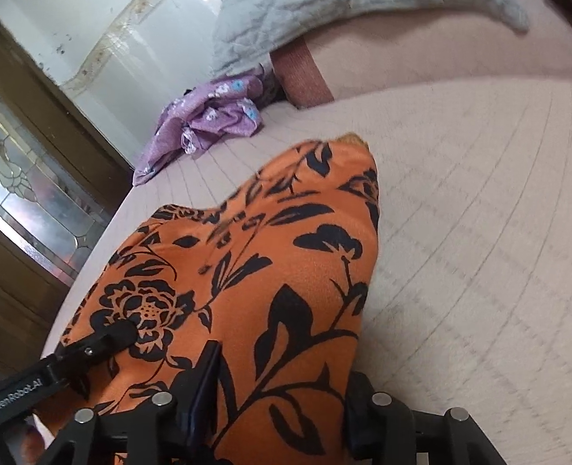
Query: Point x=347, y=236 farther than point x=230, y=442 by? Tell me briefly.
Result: Something like 5 centimetres.
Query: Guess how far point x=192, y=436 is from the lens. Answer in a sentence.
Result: Point x=192, y=436 sits about 6 centimetres away.
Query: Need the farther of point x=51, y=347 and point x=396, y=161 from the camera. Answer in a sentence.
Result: Point x=51, y=347 is the farther one.
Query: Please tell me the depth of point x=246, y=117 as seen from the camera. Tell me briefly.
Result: Close to 49 centimetres.
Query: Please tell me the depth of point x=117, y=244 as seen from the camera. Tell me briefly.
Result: Looks like 47 centimetres.
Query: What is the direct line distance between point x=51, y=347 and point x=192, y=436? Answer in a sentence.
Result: I'd say 56 centimetres.
